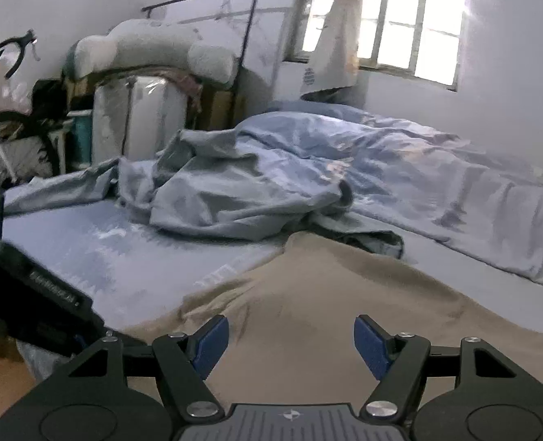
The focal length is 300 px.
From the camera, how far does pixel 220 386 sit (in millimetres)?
215

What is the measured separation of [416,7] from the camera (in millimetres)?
1183

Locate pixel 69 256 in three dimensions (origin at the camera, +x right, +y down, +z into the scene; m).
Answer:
(-0.276, 0.043, 0.346)

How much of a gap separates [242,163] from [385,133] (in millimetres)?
627

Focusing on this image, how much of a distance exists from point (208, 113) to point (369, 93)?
78.8 cm

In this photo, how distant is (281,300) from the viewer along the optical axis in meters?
0.311

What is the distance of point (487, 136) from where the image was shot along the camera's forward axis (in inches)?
42.54

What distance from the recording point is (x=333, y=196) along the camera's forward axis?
497mm

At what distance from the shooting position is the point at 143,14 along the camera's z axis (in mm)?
1686

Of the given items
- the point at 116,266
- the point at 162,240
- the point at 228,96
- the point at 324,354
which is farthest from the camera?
the point at 228,96

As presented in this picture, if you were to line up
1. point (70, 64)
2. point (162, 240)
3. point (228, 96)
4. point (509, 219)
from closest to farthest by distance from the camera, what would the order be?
1. point (162, 240)
2. point (509, 219)
3. point (70, 64)
4. point (228, 96)

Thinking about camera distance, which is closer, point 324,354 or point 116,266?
point 324,354

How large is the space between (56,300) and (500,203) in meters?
0.998

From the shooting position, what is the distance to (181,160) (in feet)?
1.909

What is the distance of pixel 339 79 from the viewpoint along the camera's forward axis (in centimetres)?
129.5

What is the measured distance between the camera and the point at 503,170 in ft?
2.855

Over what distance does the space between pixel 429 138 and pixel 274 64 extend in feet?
3.157

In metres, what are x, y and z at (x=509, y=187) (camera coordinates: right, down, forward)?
(0.753, -0.126, 0.750)

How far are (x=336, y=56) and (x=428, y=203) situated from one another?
2.894ft

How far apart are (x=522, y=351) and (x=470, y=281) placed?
193 millimetres

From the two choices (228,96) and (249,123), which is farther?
(228,96)

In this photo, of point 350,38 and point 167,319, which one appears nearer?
point 167,319

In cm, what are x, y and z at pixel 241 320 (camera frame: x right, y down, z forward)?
(-2.9, 9.4, 27.5)
